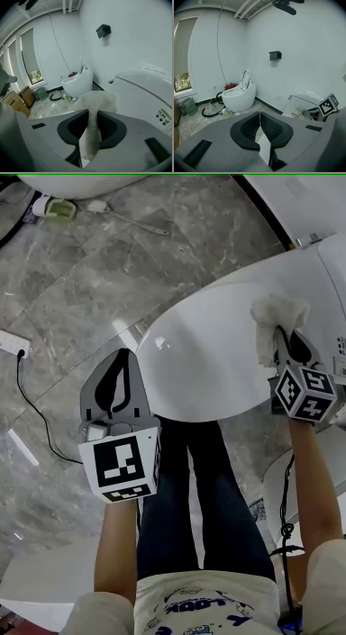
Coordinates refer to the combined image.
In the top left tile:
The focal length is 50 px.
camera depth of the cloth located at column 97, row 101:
11 cm
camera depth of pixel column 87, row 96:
12 cm
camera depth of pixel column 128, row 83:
16 cm
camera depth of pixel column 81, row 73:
88 cm
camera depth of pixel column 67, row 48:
128 cm
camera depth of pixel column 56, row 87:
170 cm
